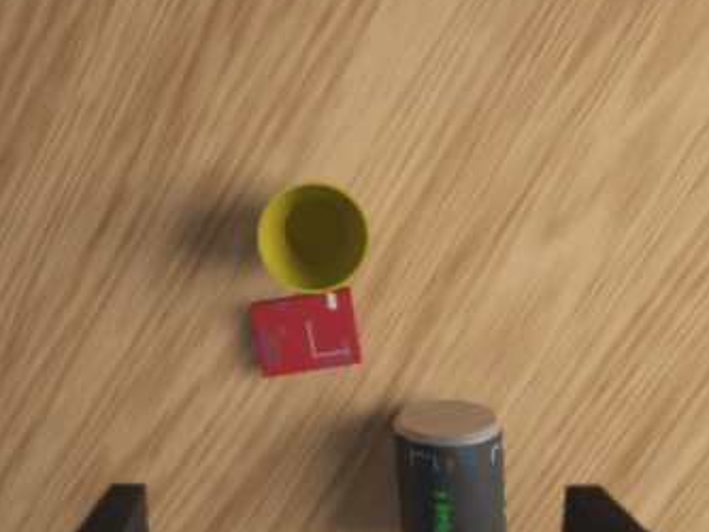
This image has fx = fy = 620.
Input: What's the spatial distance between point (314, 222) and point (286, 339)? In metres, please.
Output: 0.087m
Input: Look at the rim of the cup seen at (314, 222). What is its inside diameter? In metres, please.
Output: 0.067m
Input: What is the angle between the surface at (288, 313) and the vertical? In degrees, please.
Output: 90°
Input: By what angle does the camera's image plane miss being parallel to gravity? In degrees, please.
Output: 82°
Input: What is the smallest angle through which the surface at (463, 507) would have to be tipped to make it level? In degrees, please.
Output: 2°
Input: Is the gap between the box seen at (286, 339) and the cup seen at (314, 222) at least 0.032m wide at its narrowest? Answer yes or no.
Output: no
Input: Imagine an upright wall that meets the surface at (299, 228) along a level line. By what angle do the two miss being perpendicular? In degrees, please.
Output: 0°
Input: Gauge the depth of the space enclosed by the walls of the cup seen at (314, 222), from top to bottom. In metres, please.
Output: 0.060m
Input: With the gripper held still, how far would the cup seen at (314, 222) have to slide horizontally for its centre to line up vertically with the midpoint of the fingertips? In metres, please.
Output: 0.033m
